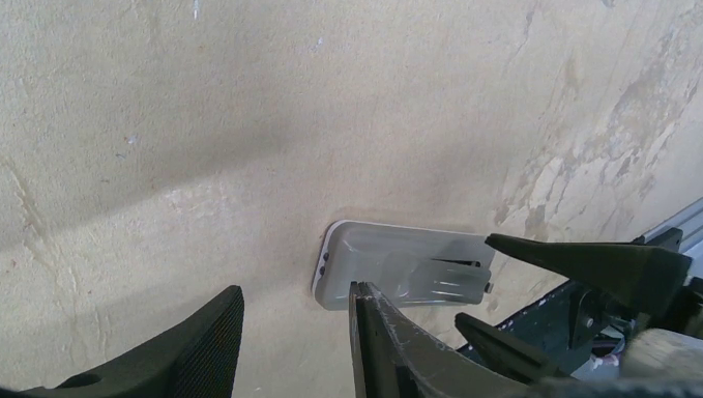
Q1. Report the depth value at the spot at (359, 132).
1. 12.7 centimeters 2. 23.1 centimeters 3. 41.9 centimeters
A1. 2

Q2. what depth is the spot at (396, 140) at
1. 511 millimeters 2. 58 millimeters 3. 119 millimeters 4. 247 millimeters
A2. 4

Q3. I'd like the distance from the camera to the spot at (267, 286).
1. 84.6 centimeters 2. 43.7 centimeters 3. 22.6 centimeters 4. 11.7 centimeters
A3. 3

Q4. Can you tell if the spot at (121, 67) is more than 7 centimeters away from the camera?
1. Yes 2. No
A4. 1

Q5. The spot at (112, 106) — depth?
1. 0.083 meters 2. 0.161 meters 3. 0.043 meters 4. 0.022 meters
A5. 2

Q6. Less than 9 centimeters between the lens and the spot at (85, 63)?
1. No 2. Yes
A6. 1

